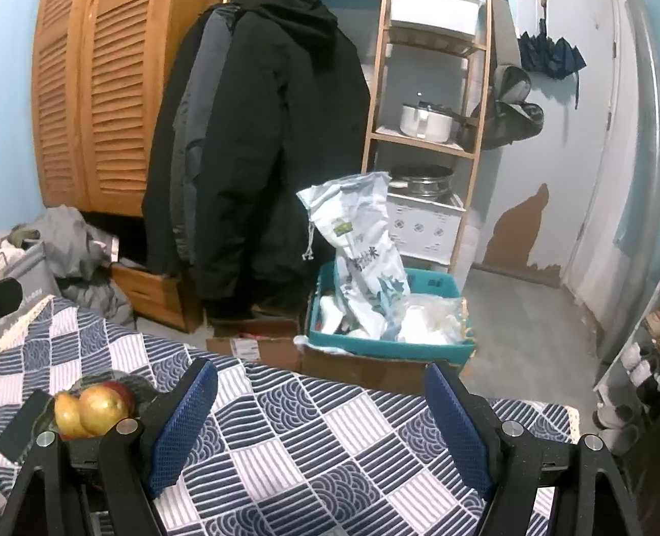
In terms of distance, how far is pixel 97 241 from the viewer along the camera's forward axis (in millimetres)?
847

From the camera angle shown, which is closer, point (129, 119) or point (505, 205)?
point (129, 119)

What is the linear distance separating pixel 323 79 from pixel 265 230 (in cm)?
42.6

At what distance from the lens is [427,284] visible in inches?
31.78

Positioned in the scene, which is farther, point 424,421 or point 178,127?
point 178,127

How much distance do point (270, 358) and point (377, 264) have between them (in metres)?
0.389

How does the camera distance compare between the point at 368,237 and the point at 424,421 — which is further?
the point at 368,237

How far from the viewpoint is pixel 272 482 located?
319 mm

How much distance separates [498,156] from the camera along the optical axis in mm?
954

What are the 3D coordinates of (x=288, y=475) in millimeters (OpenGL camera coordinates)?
(-52, -262, -332)

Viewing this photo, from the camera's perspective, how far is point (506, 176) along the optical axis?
1.393 metres

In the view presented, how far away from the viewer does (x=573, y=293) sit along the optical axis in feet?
4.805

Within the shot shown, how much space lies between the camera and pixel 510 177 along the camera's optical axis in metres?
1.391

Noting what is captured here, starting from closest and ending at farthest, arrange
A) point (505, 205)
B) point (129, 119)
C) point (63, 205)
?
point (129, 119) → point (63, 205) → point (505, 205)

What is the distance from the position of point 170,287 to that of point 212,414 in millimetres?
638

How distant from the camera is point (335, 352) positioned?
60.2 centimetres

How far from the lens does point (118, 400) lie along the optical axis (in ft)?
0.945

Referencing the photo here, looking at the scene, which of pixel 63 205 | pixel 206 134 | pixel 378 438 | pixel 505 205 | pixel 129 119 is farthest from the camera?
pixel 505 205

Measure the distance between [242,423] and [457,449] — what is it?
0.366m

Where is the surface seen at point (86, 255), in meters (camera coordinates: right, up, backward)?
(-0.753, 0.049, -0.760)

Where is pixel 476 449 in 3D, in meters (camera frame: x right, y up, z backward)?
(0.039, -0.048, -0.066)

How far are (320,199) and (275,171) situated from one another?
0.141 metres

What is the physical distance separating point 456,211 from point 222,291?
2.010ft
